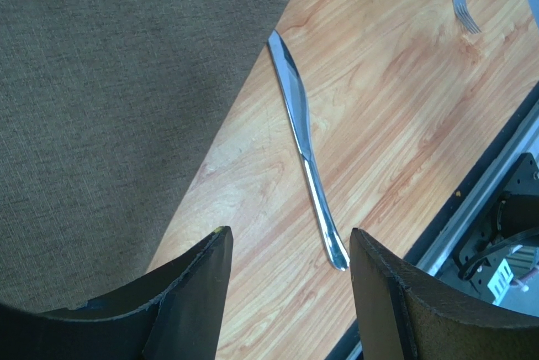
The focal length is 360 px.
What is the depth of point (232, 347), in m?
0.289
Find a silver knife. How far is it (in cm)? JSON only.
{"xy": [302, 146], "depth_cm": 31.6}
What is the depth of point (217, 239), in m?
0.124
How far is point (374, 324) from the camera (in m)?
0.103
